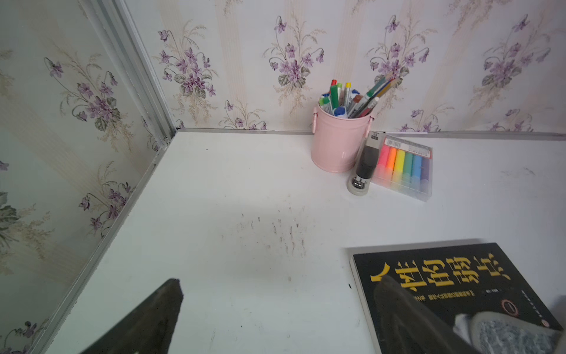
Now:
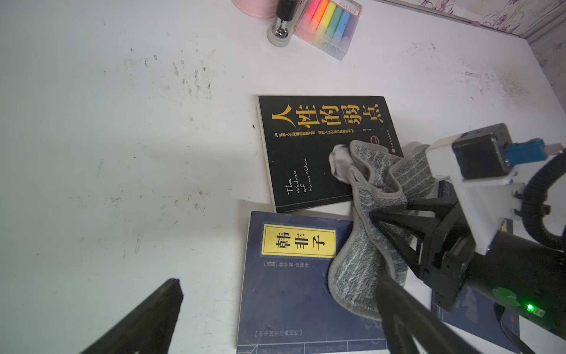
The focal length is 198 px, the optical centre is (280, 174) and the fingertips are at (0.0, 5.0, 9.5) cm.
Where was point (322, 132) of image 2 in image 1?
[434, 297]
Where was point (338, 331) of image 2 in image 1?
out of view
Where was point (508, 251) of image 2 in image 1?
out of view
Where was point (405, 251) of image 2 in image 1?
out of view
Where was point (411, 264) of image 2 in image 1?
out of view
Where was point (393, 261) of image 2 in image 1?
out of view
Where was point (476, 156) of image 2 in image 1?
out of view
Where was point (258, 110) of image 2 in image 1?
[353, 268]
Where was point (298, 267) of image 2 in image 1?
out of view
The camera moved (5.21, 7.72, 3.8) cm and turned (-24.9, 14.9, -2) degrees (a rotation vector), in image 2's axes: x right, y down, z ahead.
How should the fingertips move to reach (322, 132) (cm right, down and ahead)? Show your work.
Match in image 1: (434, 297)
Lens distortion: small, but non-square pixels can throw off triangulation
Estimated depth ≈ 28.3 cm
Right of the camera ≈ 6.1 cm
Down from the camera ≈ -5.6 cm
Offset = (right, down, depth) - fingertips = (6.1, -5.6, 28.3) - (0.0, 5.0, 9.5) = (6.1, -10.6, 18.8) cm
Between the fingers? no
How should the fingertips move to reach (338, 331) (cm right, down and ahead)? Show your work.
Match in image 1: out of view, so can't triangulate
Estimated depth ≈ 21.6 cm
Right of the camera ≈ 6.4 cm
Down from the camera ≈ 16.0 cm
Offset = (right, down, depth) - fingertips = (6.4, 16.0, 21.6) - (0.0, 5.0, 9.5) = (6.4, 11.0, 12.1) cm
Between the fingers? no
